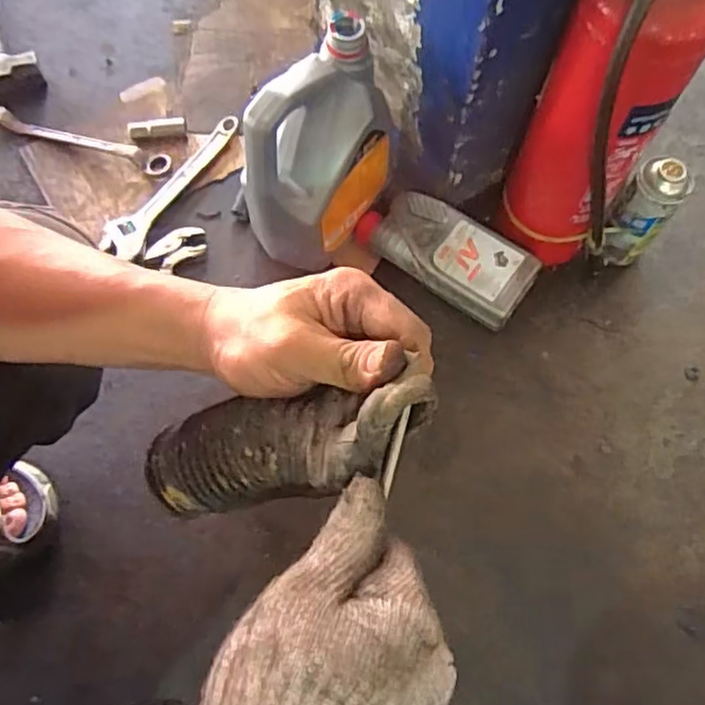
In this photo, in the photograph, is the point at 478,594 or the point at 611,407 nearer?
the point at 478,594

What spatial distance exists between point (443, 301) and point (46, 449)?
534 mm

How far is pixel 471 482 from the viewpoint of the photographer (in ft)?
2.565

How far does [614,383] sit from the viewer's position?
2.755 ft

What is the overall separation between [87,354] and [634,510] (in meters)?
0.664

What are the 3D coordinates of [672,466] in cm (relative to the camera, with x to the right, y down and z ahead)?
(40.1, 14.3, 80.4)

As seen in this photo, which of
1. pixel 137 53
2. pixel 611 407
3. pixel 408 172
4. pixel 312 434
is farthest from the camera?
pixel 137 53

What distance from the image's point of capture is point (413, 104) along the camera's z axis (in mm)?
799

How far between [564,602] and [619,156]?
0.497 m

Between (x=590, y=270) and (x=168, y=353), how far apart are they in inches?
26.94

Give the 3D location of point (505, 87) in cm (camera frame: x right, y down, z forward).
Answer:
(16.5, -28.5, 69.9)

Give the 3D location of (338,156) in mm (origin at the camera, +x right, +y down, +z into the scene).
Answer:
(-15, -216, 724)

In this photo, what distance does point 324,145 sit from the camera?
71.4 centimetres

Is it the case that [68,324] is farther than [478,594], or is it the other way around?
[478,594]

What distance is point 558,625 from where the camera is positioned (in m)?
0.735

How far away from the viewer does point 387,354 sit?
30.2cm

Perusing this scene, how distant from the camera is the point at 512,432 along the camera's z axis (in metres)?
0.808

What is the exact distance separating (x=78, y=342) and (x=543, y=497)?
587 mm

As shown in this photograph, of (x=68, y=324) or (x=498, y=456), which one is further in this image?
(x=498, y=456)

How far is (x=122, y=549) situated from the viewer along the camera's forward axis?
0.793m

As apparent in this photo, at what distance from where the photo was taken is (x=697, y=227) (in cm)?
92.3

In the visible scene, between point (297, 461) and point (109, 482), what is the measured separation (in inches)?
22.55

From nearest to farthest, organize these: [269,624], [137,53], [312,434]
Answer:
[269,624], [312,434], [137,53]
